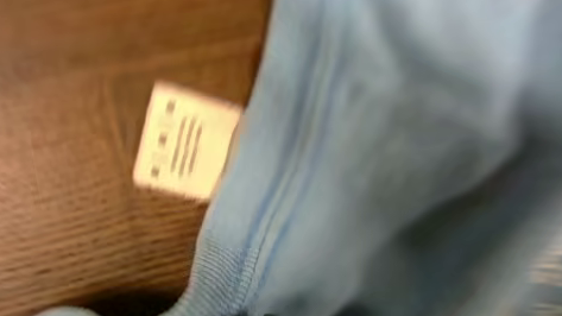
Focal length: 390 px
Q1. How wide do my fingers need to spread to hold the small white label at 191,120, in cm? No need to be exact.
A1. 2 cm

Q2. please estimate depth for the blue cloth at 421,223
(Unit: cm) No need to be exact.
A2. 12 cm

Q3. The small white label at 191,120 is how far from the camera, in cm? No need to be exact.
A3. 10 cm

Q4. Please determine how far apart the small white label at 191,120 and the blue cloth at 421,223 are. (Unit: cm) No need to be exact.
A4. 8 cm

